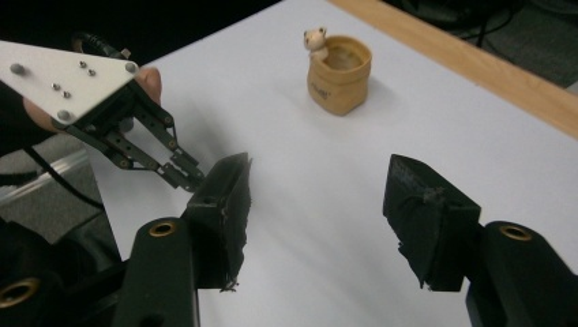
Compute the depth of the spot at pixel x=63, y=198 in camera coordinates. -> 123.7 cm
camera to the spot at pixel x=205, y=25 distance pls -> 114.8 cm
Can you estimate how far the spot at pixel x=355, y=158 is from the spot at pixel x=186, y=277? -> 32.5 cm
